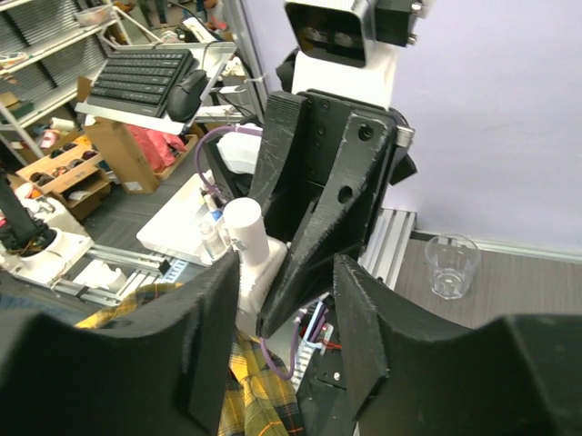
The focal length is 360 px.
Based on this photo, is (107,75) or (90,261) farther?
(90,261)

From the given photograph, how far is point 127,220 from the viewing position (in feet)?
8.045

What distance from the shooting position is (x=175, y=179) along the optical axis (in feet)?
8.891

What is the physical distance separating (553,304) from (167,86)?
0.752m

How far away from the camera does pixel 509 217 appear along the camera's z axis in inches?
26.88

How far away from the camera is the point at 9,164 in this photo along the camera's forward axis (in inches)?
123.03

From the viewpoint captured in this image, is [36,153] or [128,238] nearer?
[128,238]

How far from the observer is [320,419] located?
521mm

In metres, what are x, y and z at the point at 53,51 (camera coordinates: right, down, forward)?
(-2.142, -1.491, 3.155)

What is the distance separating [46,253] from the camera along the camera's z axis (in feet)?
2.777

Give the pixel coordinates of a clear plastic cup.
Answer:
(452,265)

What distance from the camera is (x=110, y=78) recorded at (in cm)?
77.7

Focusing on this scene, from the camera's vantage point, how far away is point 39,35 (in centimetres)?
319.3

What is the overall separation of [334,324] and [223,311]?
555 mm

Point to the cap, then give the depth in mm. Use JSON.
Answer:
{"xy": [250, 238], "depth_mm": 151}

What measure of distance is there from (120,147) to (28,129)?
142.0 centimetres

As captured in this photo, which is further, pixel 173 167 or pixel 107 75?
pixel 173 167

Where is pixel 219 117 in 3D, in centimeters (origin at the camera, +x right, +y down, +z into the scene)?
(-26.9, -37.0, 131.7)

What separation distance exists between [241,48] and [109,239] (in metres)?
2.079
